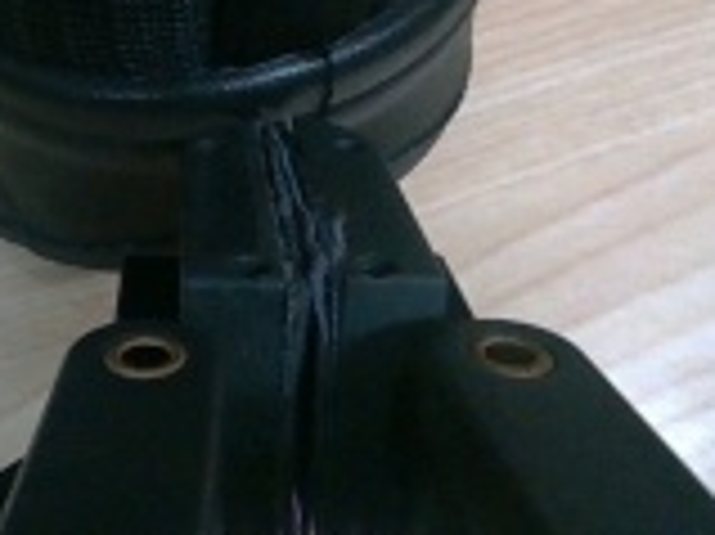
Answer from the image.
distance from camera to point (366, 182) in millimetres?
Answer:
Approximately 93 mm
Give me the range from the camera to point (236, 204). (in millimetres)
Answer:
Approximately 87 mm
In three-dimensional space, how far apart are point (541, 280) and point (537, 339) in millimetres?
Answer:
Approximately 82 mm
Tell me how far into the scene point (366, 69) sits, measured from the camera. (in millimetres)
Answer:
Approximately 100 mm
